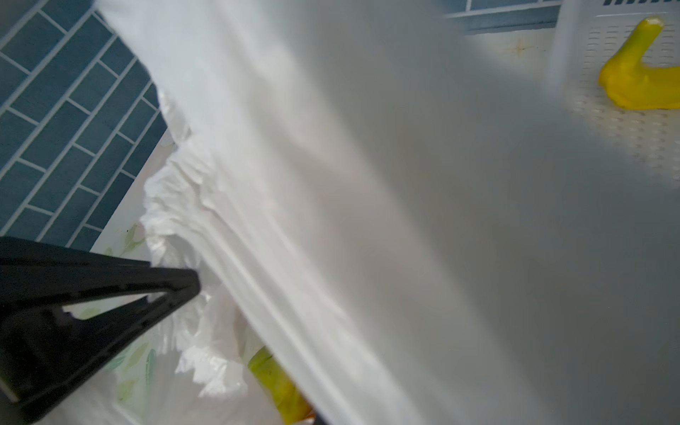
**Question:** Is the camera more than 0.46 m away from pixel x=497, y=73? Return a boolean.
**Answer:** false

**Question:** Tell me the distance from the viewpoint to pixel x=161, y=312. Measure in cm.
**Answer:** 11.1 cm

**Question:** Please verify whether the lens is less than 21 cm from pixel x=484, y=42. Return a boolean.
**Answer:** false

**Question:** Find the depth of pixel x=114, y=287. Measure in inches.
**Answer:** 3.8 in

